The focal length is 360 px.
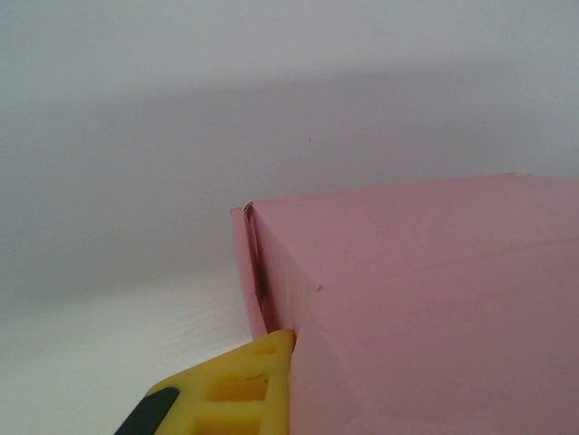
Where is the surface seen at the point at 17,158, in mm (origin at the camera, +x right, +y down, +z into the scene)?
(-127, -28, 166)

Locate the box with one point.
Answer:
(426, 300)

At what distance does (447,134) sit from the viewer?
220mm

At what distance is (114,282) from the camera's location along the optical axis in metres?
0.166

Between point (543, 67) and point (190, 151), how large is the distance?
0.250m

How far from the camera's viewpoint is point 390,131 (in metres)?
0.212

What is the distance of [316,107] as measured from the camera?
0.204 metres

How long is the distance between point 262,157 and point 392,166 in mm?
77

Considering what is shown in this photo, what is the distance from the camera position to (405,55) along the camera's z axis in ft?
0.737

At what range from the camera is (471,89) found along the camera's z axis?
0.759 feet

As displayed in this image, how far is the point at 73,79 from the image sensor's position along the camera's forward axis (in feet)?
0.584

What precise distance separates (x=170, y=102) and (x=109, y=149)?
0.039m

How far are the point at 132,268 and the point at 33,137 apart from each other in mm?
79

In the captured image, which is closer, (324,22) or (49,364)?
(49,364)

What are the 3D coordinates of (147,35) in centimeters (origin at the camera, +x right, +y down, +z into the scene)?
(-7.5, -9.8, 19.1)

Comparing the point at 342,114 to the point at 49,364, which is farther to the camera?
the point at 342,114

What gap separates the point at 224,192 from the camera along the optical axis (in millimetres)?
184

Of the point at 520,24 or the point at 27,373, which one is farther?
the point at 520,24
